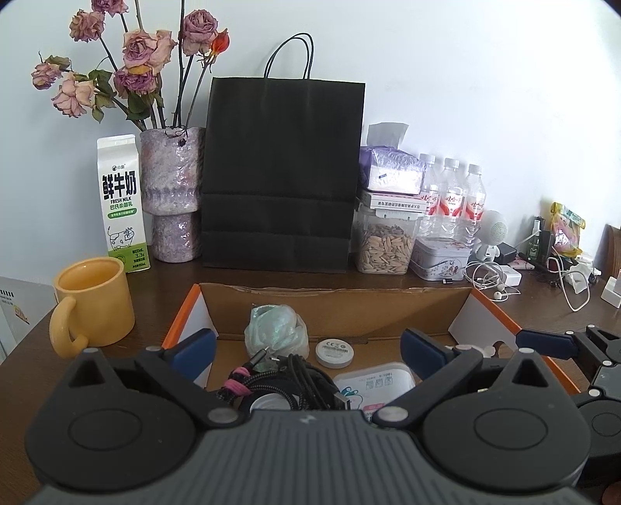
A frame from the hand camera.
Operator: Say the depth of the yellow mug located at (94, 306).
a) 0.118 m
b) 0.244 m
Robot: b)
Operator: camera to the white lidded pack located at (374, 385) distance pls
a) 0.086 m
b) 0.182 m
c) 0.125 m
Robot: b)
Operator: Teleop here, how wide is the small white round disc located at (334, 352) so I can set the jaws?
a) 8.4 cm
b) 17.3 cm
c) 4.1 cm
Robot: c)
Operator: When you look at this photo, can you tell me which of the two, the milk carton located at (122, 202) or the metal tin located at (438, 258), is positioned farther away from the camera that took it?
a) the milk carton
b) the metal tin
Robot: b)
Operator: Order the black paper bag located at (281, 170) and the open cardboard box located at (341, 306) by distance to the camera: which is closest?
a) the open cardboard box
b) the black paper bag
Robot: a)
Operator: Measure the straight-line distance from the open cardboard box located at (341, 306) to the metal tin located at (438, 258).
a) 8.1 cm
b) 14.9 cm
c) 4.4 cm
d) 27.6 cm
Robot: d)
